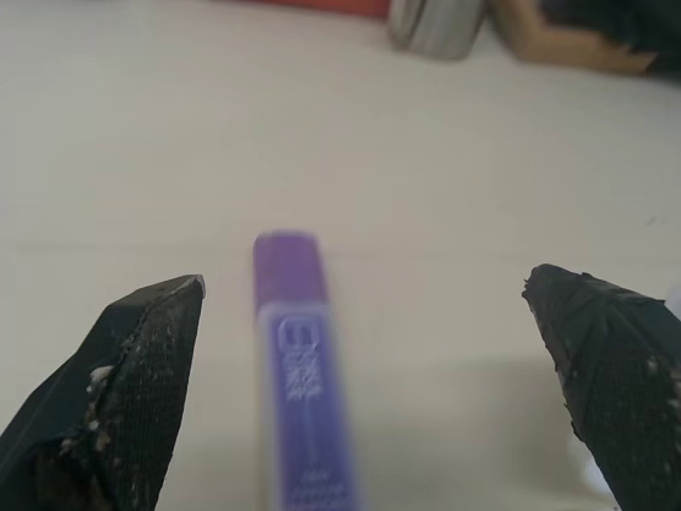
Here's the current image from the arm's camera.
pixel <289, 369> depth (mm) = 158
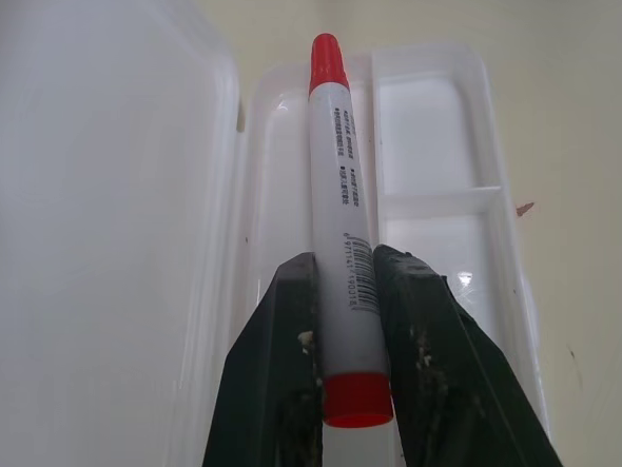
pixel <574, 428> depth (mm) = 115
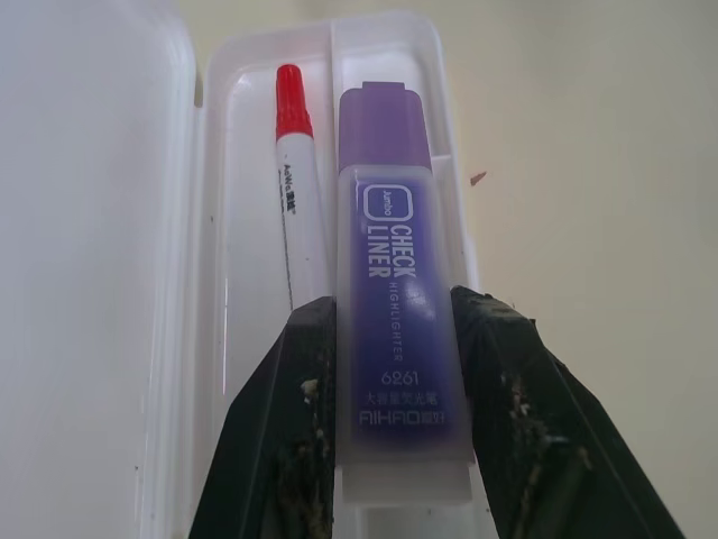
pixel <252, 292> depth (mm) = 155
